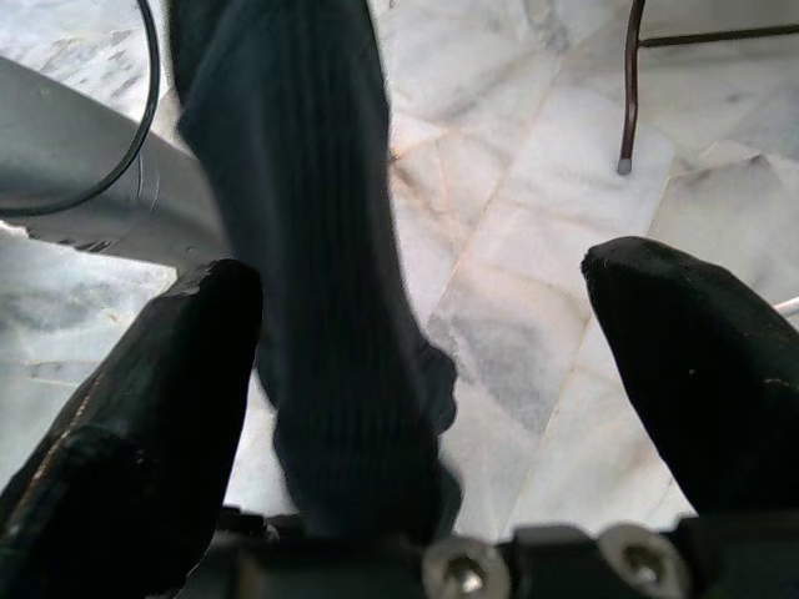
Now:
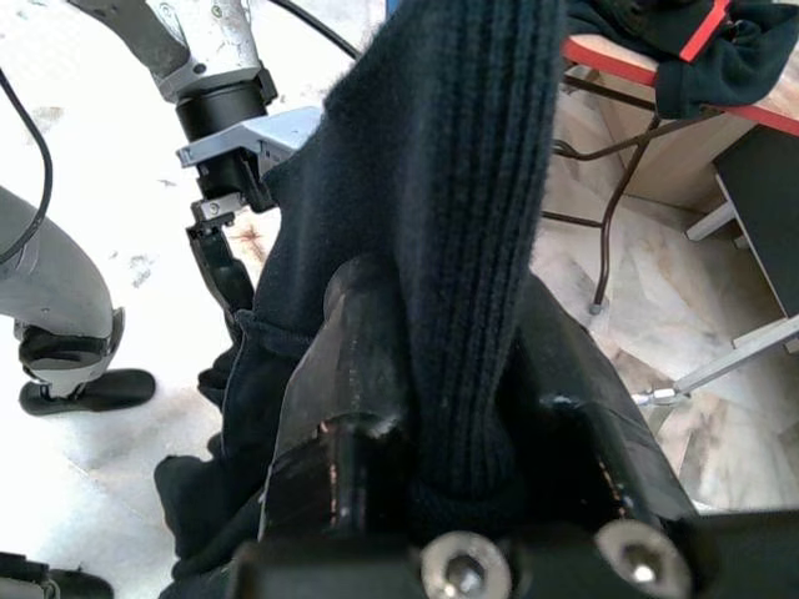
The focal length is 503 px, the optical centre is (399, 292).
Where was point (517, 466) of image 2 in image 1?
moved
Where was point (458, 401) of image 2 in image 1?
moved
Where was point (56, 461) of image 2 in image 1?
hidden
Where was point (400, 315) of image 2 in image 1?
moved
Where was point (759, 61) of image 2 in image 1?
out of view
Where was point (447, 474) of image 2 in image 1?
moved
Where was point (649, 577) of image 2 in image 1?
on the gripper
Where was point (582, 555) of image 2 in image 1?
on the gripper
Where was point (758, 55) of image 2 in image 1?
out of view
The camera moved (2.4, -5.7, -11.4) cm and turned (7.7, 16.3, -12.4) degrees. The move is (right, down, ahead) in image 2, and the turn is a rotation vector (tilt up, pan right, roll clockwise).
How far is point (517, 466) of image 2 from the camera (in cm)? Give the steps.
In image 1: it moved, so can't triangulate
Estimated depth ≈ 6.4 cm
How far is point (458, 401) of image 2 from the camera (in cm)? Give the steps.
In image 1: it moved, so can't triangulate
Estimated depth ≈ 6.0 cm
